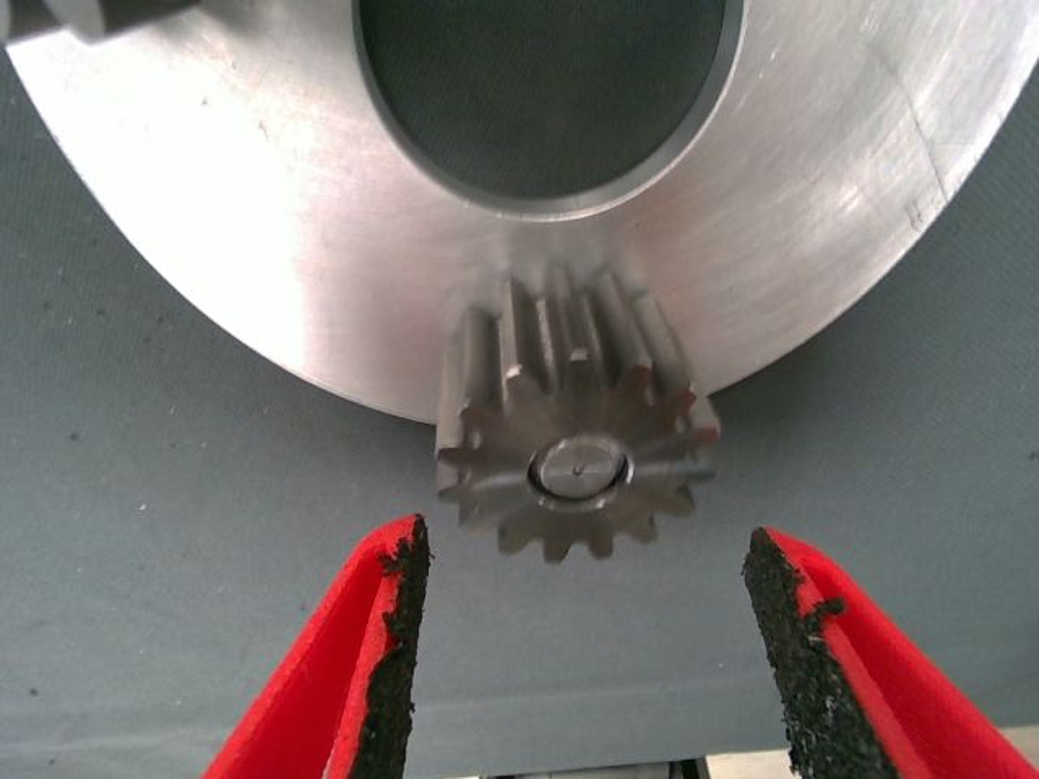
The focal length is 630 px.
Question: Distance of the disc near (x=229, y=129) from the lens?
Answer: 8.5 cm

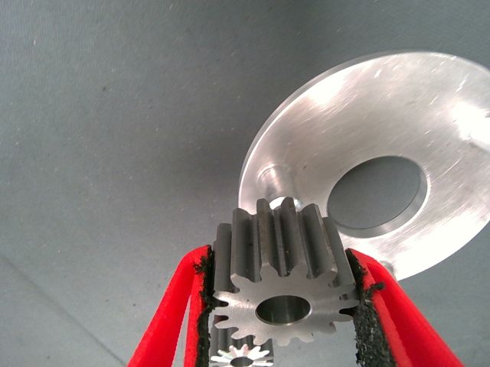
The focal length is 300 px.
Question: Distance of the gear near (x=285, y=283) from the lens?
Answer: 7.6 cm

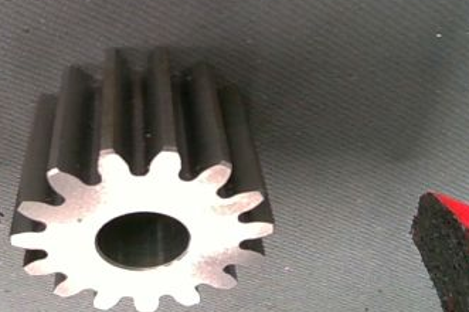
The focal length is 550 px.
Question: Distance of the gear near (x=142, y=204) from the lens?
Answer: 7.7 cm

